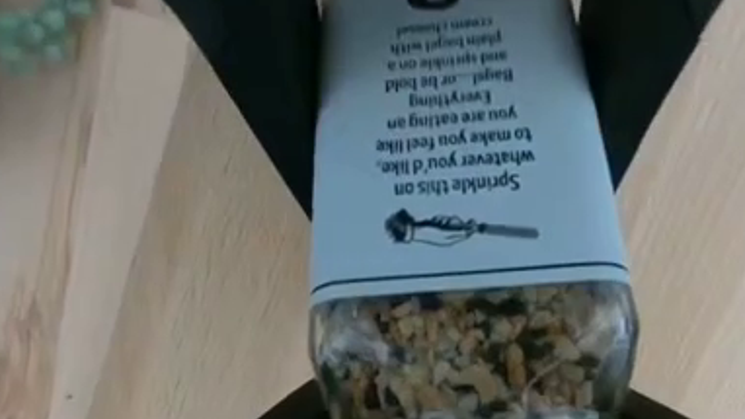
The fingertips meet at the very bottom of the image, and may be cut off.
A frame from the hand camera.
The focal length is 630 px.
> Say whether I should move up or down, in my camera's view, to point at the seasoning jar at pixel 469,236. Format: JSON
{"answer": "up"}
> Sideways, where's the seasoning jar at pixel 469,236 compared to the fingertips? (Unit: centimeters) Format: JSON Use signs: + is left.
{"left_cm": 0.3}
